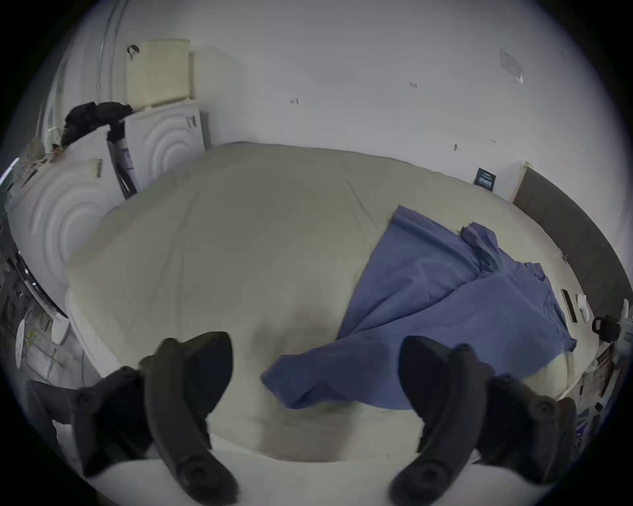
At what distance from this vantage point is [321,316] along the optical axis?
236 millimetres

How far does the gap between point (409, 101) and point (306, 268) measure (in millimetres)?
1071

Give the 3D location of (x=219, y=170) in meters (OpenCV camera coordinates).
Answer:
(-0.362, -0.311, 0.592)

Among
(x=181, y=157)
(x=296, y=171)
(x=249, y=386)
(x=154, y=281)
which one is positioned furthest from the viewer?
(x=181, y=157)

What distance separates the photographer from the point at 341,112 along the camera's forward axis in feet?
2.73

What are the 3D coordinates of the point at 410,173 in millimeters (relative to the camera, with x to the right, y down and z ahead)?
(426, -367, 734)

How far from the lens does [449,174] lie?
0.91 m

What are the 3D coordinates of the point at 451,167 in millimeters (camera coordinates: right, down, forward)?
(824, -530, 878)

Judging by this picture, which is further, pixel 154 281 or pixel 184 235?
pixel 184 235

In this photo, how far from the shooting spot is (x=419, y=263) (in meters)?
0.30

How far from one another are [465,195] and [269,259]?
863 mm

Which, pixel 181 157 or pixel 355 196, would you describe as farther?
pixel 181 157

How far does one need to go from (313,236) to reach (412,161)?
37.81 inches

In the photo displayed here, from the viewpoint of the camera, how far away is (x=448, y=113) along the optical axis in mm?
674

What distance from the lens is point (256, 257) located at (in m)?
0.30

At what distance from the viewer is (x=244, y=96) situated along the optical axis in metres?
0.81

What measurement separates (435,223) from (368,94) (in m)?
0.85

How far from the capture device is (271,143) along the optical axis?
39.74 inches

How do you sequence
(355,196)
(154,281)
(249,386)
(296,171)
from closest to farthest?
1. (249,386)
2. (154,281)
3. (355,196)
4. (296,171)

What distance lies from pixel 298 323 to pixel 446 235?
369 mm

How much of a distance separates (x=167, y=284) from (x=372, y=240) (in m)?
0.38

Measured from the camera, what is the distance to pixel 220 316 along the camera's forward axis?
224mm

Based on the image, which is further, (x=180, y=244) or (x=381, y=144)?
(x=381, y=144)
